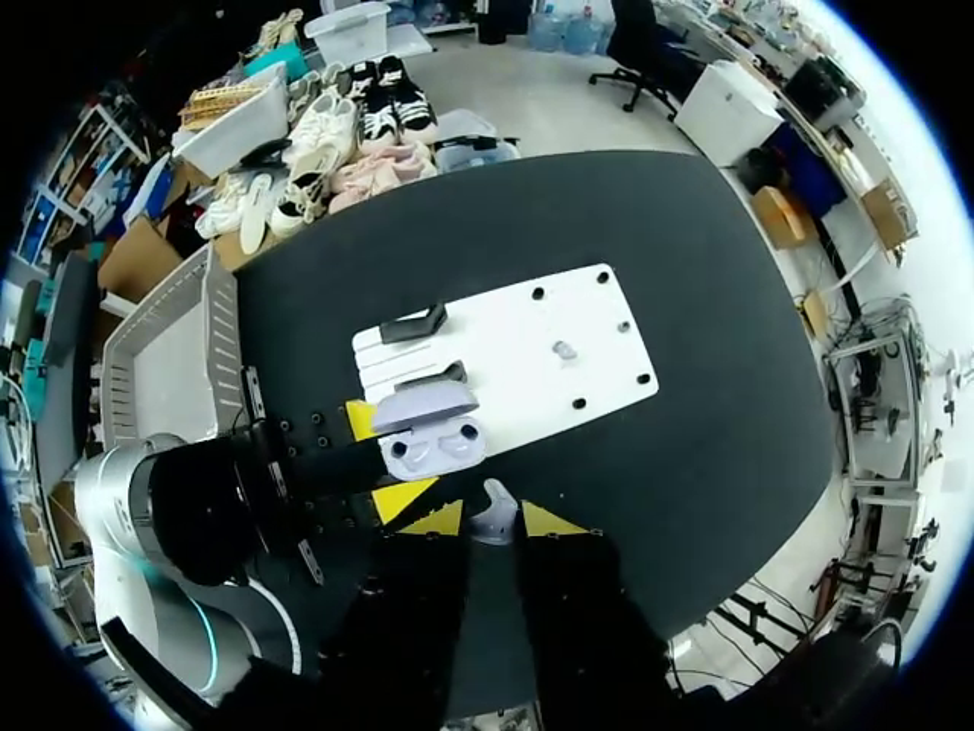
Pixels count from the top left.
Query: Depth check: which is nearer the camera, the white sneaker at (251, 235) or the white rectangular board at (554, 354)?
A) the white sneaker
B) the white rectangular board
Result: B
